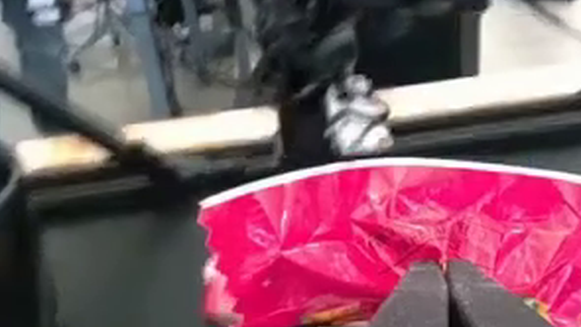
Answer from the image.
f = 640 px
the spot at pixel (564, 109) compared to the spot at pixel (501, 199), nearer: spot at pixel (501, 199)
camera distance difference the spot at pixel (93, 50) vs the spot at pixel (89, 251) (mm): 2768
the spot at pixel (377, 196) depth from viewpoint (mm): 126
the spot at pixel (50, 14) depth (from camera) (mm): 2098
